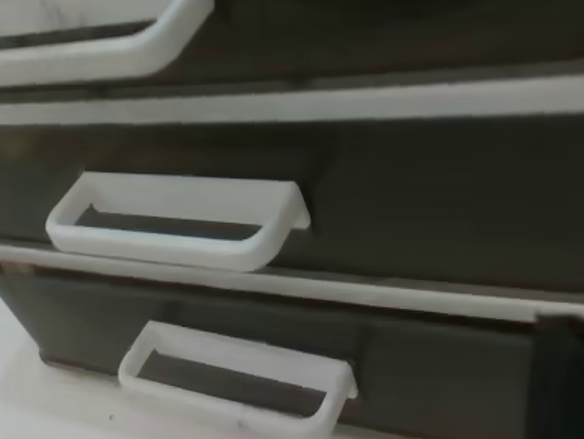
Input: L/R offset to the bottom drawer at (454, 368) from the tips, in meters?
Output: 0.097 meters right.
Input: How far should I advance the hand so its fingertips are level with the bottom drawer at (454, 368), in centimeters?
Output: 17.9 centimeters.
